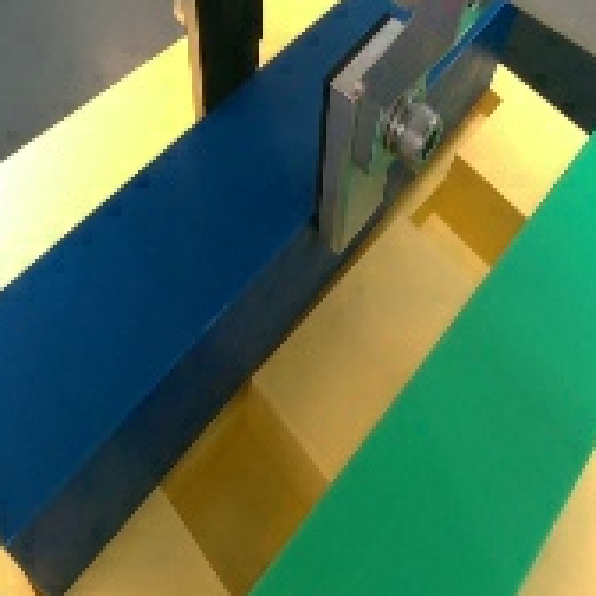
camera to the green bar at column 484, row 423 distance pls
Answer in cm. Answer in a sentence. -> The estimated depth of the green bar at column 484, row 423 from the camera is 13 cm.
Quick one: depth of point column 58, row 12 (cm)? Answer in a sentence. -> From where the picture was taken, point column 58, row 12 is about 29 cm away.
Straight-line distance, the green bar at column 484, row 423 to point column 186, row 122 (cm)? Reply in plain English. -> Straight-line distance, the green bar at column 484, row 423 to point column 186, row 122: 12 cm.
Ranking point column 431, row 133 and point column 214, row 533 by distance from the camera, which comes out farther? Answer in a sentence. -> Between point column 431, row 133 and point column 214, row 533, the object deeper in the scene is point column 214, row 533.
